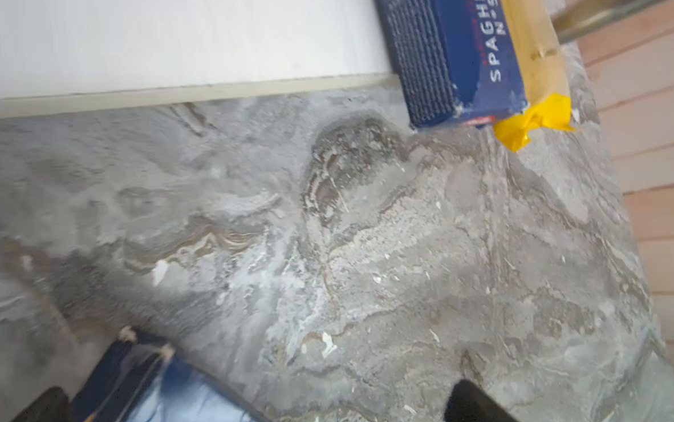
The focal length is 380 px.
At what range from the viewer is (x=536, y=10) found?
293mm

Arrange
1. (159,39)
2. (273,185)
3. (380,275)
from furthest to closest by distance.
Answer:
(380,275), (273,185), (159,39)

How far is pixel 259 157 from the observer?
0.791 ft

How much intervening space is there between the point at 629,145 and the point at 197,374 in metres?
0.706

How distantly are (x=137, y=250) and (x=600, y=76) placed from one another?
0.705 meters

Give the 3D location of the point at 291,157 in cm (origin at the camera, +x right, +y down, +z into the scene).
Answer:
(-3.3, -3.4, 25.8)

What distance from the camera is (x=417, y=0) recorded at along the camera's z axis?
0.695 feet

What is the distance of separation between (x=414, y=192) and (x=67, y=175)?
0.255 m

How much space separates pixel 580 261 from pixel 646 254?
238 millimetres

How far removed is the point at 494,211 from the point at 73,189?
0.360 metres

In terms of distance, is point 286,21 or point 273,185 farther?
point 273,185

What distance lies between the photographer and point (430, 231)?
13.35 inches

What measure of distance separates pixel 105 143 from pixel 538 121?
28.0 centimetres

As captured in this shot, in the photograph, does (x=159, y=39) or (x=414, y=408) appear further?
(x=414, y=408)

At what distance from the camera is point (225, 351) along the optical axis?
0.689 ft

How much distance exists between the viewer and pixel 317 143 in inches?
10.80

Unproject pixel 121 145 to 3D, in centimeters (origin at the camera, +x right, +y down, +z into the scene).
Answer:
(-11.7, -3.3, 18.6)

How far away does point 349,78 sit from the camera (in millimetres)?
215

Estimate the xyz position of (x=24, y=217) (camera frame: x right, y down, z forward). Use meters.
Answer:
(-0.146, 0.003, 0.154)

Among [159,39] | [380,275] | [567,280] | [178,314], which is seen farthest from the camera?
[567,280]

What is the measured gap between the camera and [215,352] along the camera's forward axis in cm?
20.6

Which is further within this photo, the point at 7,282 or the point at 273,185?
the point at 273,185

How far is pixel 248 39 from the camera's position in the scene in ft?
0.565
